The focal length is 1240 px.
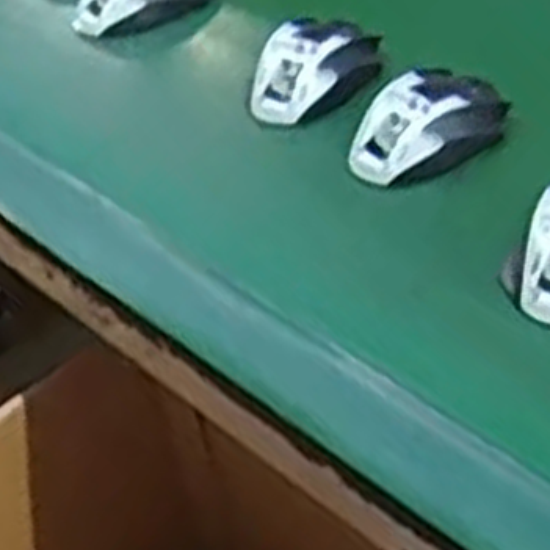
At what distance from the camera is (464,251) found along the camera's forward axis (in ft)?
2.482

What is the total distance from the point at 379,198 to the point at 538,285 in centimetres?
13.6

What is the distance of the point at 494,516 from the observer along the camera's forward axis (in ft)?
1.860

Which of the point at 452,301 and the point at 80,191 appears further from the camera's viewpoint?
the point at 80,191

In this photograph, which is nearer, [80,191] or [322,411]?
[322,411]

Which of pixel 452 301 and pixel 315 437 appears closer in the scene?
pixel 315 437

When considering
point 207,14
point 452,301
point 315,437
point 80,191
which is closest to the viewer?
point 315,437

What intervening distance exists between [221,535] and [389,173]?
1.173ft

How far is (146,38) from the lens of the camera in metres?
0.950

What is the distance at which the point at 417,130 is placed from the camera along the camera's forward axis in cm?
78.1

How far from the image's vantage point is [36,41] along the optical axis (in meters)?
0.991

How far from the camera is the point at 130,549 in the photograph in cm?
100.4

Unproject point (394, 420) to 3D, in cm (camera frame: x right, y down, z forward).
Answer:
(5.9, 7.2, 62.0)

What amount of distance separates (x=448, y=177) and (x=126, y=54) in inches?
11.46

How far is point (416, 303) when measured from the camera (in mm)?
700

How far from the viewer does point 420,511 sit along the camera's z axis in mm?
588

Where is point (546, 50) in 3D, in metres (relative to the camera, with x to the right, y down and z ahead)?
(0.222, -0.183, 0.990)

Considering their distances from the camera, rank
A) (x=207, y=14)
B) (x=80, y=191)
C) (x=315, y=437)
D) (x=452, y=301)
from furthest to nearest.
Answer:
(x=207, y=14)
(x=80, y=191)
(x=452, y=301)
(x=315, y=437)

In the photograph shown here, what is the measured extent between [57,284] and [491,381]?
11.60 inches

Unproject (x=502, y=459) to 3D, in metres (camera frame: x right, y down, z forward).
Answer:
(0.108, 0.087, 0.590)

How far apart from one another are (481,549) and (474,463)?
43mm

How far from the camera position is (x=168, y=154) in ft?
2.724

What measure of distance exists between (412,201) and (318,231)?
0.064 m
